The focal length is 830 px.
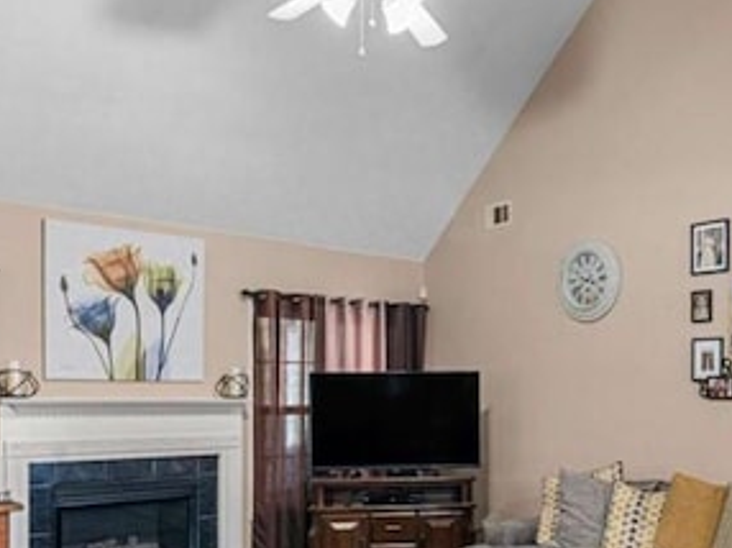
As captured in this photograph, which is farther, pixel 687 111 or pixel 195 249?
pixel 195 249

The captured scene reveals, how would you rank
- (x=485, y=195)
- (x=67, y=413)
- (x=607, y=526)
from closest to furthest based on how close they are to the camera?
(x=607, y=526), (x=67, y=413), (x=485, y=195)

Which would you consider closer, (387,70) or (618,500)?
(618,500)

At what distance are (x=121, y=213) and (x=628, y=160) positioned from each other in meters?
3.20

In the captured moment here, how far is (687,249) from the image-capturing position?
4.77 m

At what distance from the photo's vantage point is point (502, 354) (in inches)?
235

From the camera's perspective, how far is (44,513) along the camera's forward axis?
5184mm

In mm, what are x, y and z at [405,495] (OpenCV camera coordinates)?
(276, 1534, 5633)

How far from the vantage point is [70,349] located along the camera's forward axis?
212 inches

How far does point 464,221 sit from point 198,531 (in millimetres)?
2975

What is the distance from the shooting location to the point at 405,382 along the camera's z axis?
5.72 m

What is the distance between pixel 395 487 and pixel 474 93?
9.00ft

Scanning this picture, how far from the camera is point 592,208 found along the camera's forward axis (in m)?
5.41

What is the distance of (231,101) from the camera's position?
5336mm

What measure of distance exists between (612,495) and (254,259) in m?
3.00

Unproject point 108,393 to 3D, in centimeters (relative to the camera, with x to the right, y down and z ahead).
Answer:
(-158, 77, 551)

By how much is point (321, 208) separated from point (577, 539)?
9.71ft

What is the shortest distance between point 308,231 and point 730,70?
306cm

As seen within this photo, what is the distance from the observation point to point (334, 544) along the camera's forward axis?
537 centimetres

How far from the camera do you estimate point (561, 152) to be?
5.71 metres

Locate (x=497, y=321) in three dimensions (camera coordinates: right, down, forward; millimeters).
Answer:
(982, 350, 6067)

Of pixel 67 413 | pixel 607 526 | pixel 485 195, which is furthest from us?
pixel 485 195
